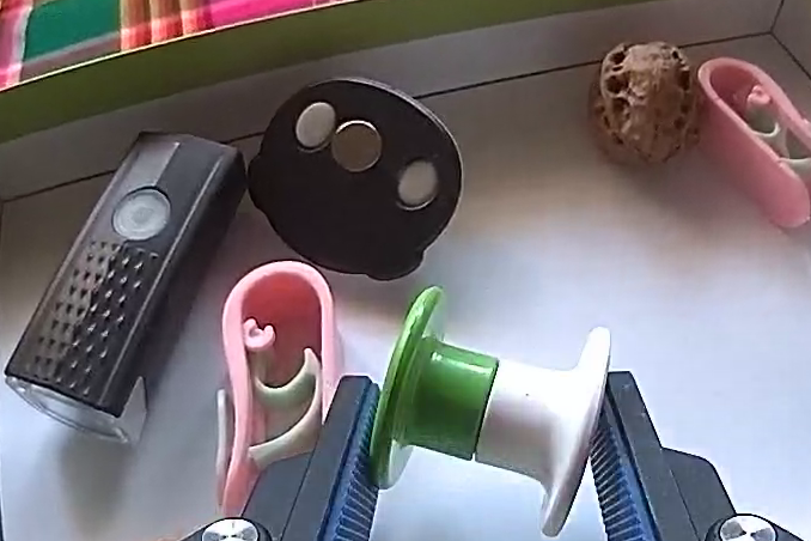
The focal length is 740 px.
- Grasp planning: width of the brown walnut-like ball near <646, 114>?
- 0.026 metres.
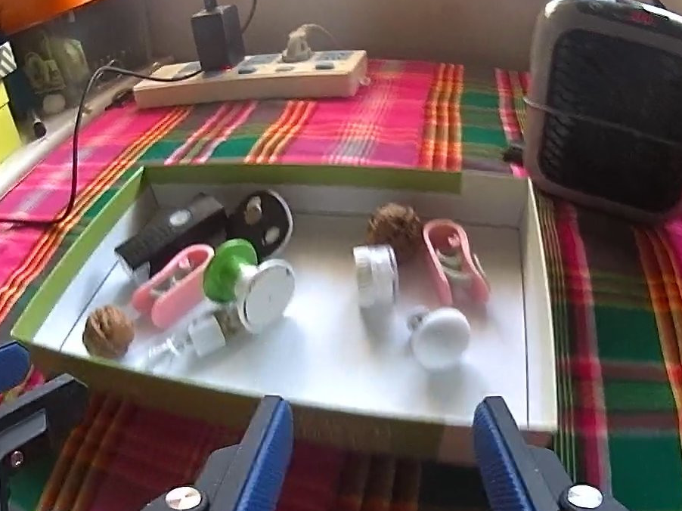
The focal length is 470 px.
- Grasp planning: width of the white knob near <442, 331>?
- 0.024 metres.
